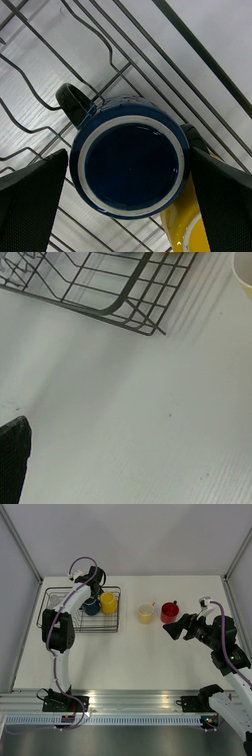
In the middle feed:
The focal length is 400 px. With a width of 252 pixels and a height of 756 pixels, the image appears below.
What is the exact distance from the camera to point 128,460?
465 mm

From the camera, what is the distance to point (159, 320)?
0.49 meters

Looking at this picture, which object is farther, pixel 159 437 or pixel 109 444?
pixel 109 444

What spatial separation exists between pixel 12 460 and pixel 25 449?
0.045ft

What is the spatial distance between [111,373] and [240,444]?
0.661 feet

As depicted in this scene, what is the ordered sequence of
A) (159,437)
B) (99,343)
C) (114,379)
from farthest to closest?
(99,343) > (114,379) > (159,437)

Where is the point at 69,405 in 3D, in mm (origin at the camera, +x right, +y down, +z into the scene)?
(-77, 37, 551)

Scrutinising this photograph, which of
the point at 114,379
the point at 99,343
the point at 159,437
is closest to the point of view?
the point at 159,437

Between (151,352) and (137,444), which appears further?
(151,352)

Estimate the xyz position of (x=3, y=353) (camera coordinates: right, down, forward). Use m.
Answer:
(-0.207, -0.041, 0.682)

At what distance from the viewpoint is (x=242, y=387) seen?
41.9 centimetres

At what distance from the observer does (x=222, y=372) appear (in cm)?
43.9

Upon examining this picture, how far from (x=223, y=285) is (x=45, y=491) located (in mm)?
345

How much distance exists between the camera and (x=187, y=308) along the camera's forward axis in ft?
1.64

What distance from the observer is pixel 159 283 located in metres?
0.52

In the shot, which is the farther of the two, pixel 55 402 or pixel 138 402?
pixel 55 402

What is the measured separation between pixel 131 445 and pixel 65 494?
109mm

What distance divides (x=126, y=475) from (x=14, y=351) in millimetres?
316

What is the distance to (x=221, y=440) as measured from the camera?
1.349ft

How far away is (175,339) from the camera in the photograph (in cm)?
49.2

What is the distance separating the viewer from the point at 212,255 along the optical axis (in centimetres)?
50.8

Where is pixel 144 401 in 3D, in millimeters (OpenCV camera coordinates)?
(23, 28, 484)

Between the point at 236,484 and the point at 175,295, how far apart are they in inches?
10.06
